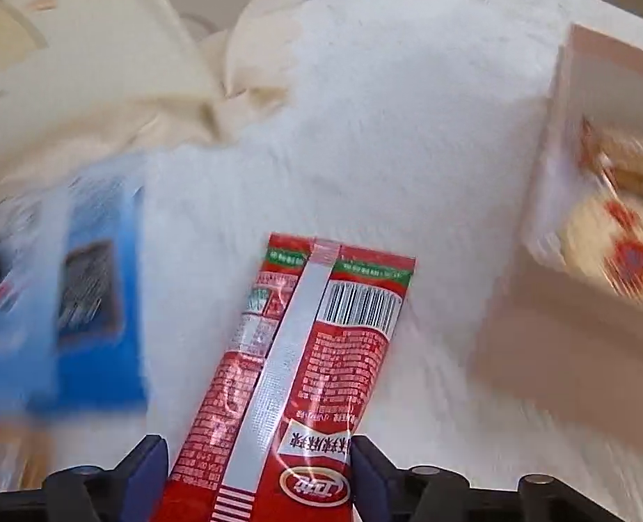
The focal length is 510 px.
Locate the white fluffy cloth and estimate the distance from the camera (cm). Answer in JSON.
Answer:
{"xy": [421, 97], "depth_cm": 31.4}

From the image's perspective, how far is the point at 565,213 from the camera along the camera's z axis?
235 mm

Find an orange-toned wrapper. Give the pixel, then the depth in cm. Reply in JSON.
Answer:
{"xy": [14, 466], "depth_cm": 14.1}

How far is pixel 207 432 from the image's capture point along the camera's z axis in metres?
0.169

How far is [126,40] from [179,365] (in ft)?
0.661

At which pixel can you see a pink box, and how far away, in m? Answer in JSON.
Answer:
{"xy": [616, 341], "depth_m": 0.143}

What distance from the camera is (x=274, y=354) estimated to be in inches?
7.43

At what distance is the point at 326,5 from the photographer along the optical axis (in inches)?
15.47

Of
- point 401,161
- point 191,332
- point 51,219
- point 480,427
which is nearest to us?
point 480,427

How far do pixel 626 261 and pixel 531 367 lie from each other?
76 mm

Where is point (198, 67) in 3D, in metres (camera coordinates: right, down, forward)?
(-0.071, -0.119, 0.295)

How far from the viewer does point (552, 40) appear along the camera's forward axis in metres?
0.377

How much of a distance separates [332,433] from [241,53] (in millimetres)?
253

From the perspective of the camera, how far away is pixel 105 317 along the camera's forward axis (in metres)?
0.196

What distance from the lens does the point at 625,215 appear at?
217 mm

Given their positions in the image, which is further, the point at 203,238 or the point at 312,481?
the point at 203,238

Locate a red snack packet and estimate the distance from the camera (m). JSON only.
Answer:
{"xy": [289, 397], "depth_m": 0.177}

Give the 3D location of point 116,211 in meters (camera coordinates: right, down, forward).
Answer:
(-0.096, -0.025, 0.233)

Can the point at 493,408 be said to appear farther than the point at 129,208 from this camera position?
No

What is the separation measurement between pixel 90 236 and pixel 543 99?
0.949 ft

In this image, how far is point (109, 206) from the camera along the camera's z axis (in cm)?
23.6
